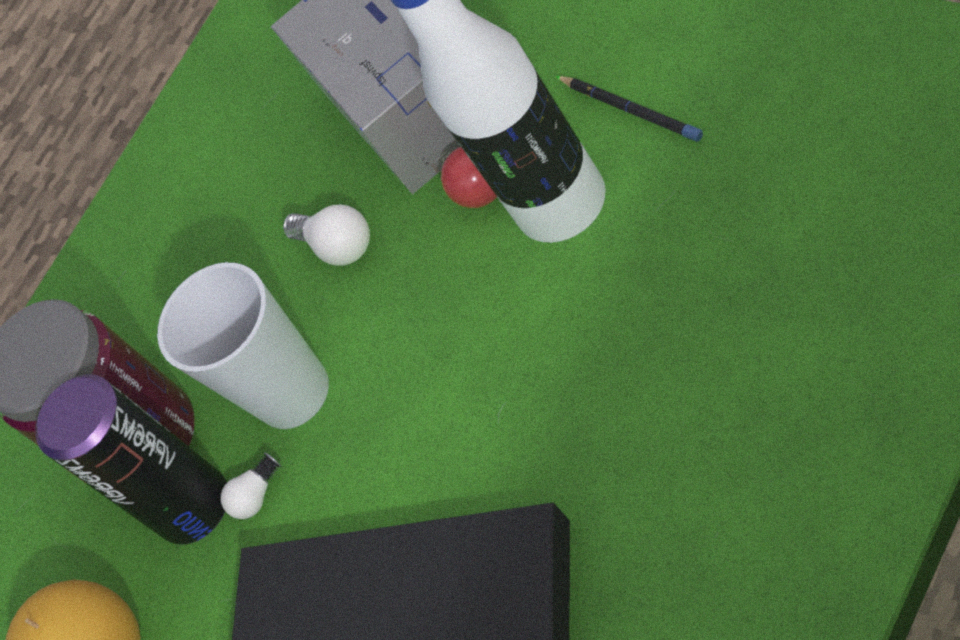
The distance between the lens and the can at pixel [130, 459] is 100.9 cm.
The camera sees the cup at pixel [261, 365] at a depth of 103.6 cm.
The range from the camera to pixel [271, 53] is 127.4 cm.
The bulb at pixel [331, 233] has a depth from the camera of 112.0 cm.
The scene depth at pixel [858, 223] is 101.4 cm.
The estimated depth of the box at pixel [371, 80] from the camera is 111.5 cm.
The range from the camera to pixel [108, 578] is 110.4 cm.
From the lens, pixel [544, 73] is about 116.2 cm away.
